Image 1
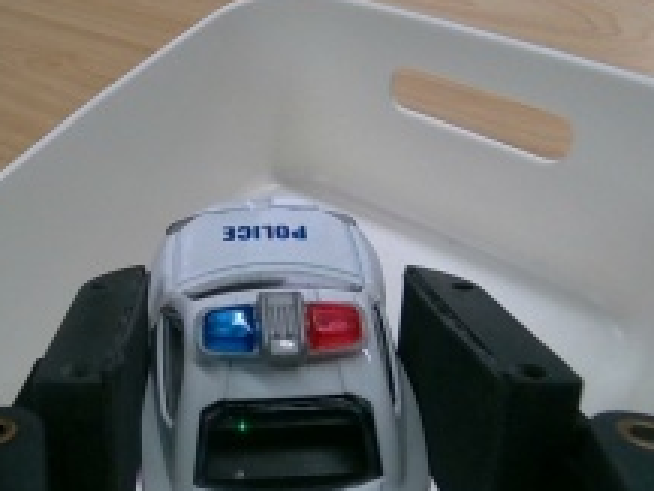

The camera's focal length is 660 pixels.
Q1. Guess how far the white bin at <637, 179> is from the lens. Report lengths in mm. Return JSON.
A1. {"value_mm": 241}

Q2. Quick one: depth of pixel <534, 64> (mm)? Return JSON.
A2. {"value_mm": 236}

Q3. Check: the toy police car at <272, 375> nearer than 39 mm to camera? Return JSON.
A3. {"value": false}

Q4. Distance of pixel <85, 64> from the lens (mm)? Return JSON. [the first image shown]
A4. {"value_mm": 398}

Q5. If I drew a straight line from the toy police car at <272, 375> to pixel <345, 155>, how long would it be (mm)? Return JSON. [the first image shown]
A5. {"value_mm": 232}

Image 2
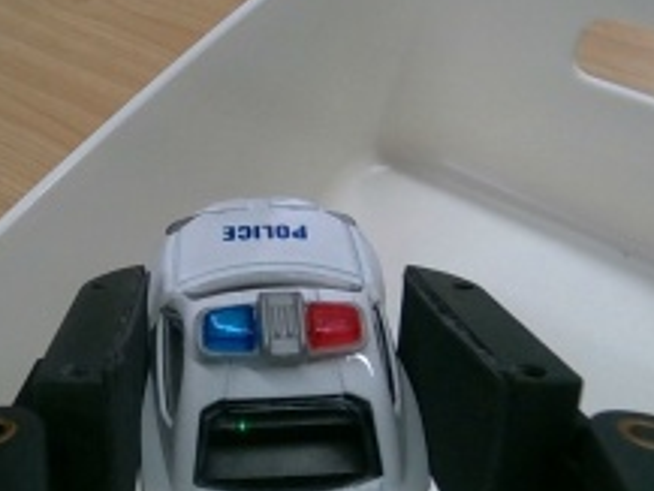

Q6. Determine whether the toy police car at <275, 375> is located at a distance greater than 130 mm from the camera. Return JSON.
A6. {"value": false}

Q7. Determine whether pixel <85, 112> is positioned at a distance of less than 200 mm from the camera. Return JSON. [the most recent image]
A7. {"value": false}

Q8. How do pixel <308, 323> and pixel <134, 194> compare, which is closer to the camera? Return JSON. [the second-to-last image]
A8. {"value": "pixel <308, 323>"}

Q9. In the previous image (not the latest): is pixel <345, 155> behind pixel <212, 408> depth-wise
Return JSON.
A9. {"value": true}

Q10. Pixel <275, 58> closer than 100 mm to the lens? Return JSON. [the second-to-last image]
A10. {"value": false}

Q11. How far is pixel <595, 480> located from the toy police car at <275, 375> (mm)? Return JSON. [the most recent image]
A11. {"value_mm": 35}

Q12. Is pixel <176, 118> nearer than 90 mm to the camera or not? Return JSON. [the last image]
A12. {"value": false}

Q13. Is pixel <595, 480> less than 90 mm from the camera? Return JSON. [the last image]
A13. {"value": true}

